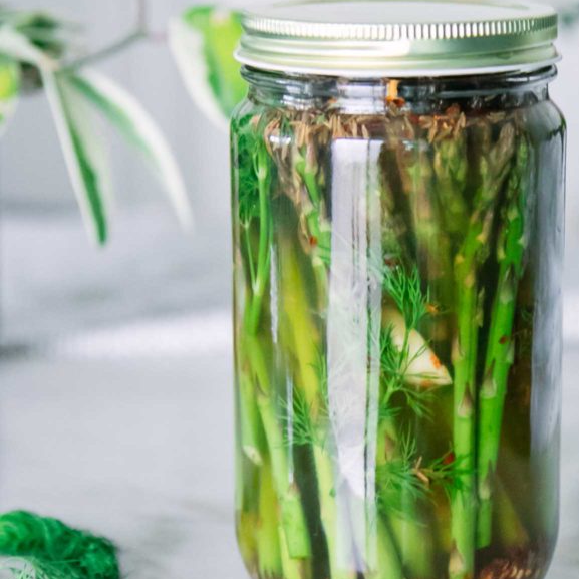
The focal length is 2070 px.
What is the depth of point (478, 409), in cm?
59.3
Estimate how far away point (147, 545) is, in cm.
68.1
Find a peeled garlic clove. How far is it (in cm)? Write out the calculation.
Pixel: (417, 356)
Opposite edges: (388, 313), (439, 385)
Span in pixels = √((439 - 388)² + (385 - 313)²) = 88 px
Actual span ≈ 2.5 cm
Depth = focal length × actual span / span in pixels = 2070 × 2.5 / 88 = 58.8 cm
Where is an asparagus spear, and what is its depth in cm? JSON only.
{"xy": [255, 353], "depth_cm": 61.1}
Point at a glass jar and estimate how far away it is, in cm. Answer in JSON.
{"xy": [400, 307], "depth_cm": 58.2}
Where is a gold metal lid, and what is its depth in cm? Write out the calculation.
Pixel: (398, 36)
Opposite edges: (242, 39), (555, 36)
Span in pixels = √((555 - 242)² + (39 - 36)²) = 313 px
Actual span ≈ 8.6 cm
Depth = focal length × actual span / span in pixels = 2070 × 8.6 / 313 = 56.9 cm
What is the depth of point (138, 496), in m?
0.72
